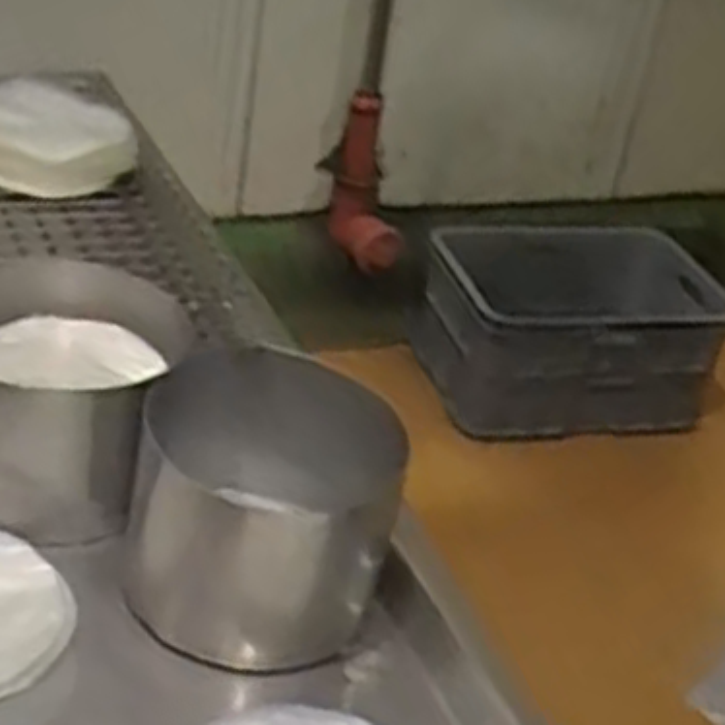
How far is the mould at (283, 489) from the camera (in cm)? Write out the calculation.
Edges: (264, 346), (264, 672)
Physical size ≈ 17.6 cm
Size in pixels = 672 − 346 = 326 px
Focal length ≈ 1280 px
Distance from the camera = focal length × physical size ÷ size in pixels = 1280 × 17.6 ÷ 326 = 69.1 cm
